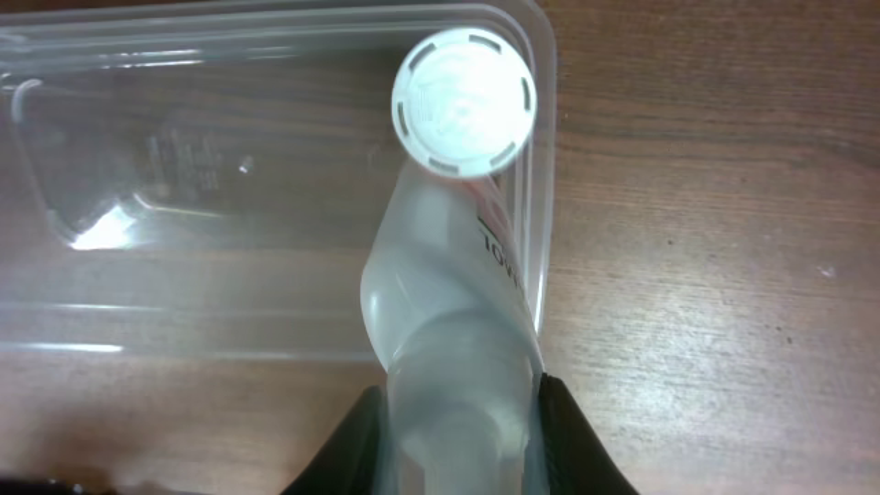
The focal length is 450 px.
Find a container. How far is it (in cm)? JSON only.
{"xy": [206, 156], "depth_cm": 26.6}
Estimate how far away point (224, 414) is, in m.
0.338
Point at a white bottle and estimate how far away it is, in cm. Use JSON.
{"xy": [447, 318], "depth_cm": 9.3}
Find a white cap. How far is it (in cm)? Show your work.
Location: (462, 96)
Opposite edges: (464, 28), (464, 178)
Span in the image = 178 − 28 = 150 px
Physical span ≈ 3.4 cm
Distance from the camera = focal length × physical span / span in the image = 450 × 3.4 / 150 = 10.2 cm
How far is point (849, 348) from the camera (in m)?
0.270
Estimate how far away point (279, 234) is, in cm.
27.9
